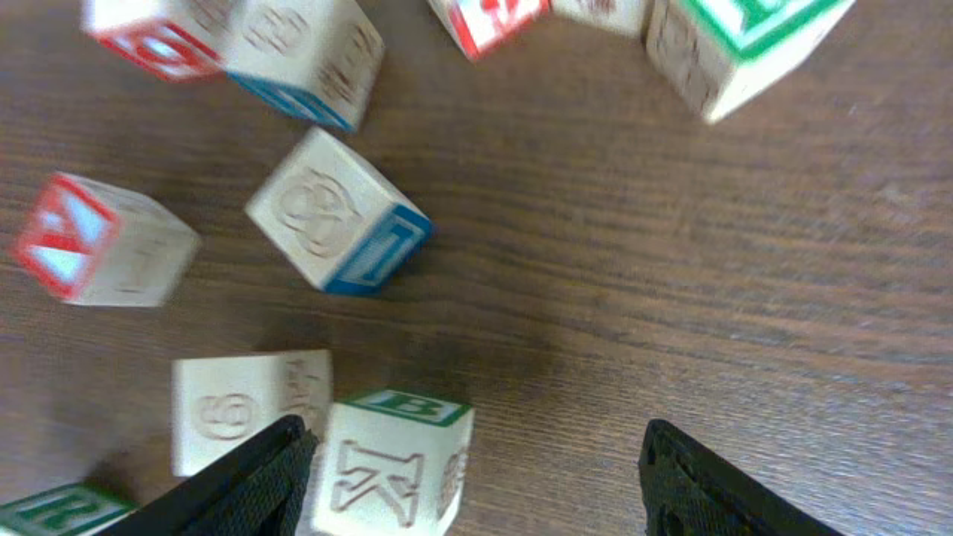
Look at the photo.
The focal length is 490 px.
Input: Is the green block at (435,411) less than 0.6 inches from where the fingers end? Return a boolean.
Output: false
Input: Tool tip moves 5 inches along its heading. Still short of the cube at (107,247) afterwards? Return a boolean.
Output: false
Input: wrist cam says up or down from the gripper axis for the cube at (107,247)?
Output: up
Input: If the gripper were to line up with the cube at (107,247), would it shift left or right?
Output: left
